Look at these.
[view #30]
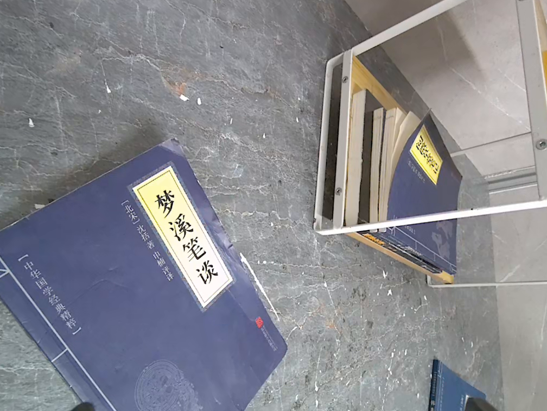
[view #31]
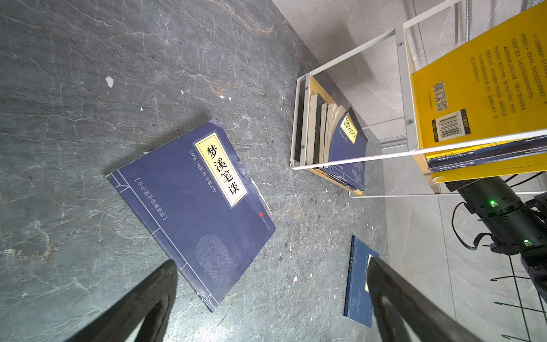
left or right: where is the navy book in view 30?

Left

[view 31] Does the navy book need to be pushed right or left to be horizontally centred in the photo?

Right

